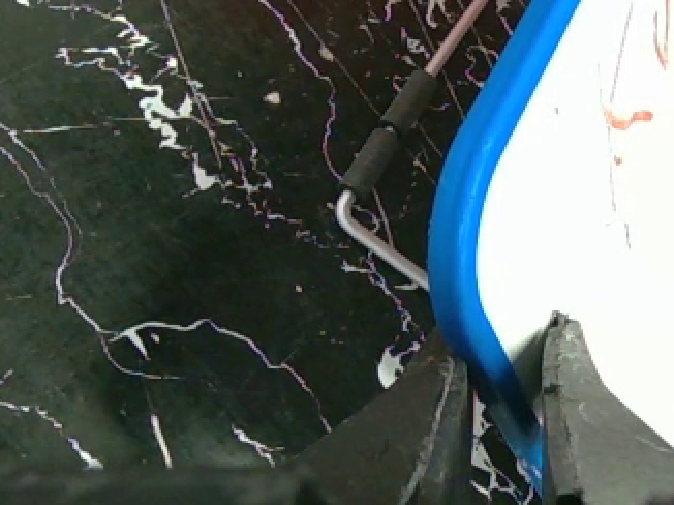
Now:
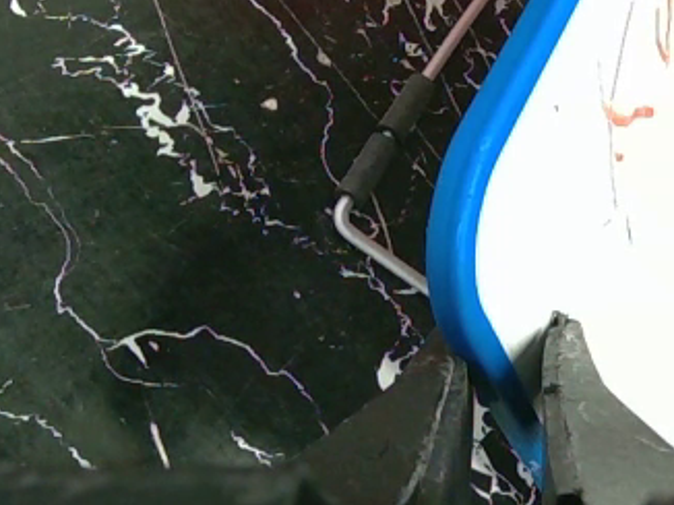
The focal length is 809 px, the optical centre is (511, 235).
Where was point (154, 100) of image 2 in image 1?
[157, 92]
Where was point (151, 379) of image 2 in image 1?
[153, 372]
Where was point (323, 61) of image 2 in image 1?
[326, 55]
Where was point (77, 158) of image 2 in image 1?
[79, 148]
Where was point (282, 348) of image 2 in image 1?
[283, 342]
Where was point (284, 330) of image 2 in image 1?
[285, 323]
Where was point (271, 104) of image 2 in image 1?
[274, 98]
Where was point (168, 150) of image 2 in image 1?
[171, 142]
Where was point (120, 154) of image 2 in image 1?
[123, 145]
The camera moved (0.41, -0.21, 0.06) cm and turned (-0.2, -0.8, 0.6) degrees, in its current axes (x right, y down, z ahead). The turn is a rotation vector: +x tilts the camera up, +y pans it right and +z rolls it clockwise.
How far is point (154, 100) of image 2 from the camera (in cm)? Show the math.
Same point in image 1: (157, 92)
Lens distortion: small
Corrected for the turn = (157, 92) rotated by (0.2, 0.8, -0.6) degrees = (169, 94)
Parallax in x = 169 − 154 = 15 px
Pixels from centre = 169 − 511 = -342 px
Depth = (focal length × move right − pixels from centre × move ahead) / parallax = (809 × 0.41 − (-342) × 0.06) / 15 = (331.69 − (-20.52)) / 15 = 352.21 / 15 = 23.5 cm
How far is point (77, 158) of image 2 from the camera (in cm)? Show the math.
Same point in image 1: (79, 148)
Lens distortion: small
Corrected for the turn = (79, 148) rotated by (0.2, 0.8, -0.6) degrees = (92, 150)
Parallax in x = 92 − 77 = 15 px
Pixels from centre = 92 − 511 = -419 px
Depth = (focal length × move right − pixels from centre × move ahead) / parallax = (809 × 0.41 − (-419) × 0.06) / 15 = (331.69 − (-25.14)) / 15 = 356.83 / 15 = 23.8 cm
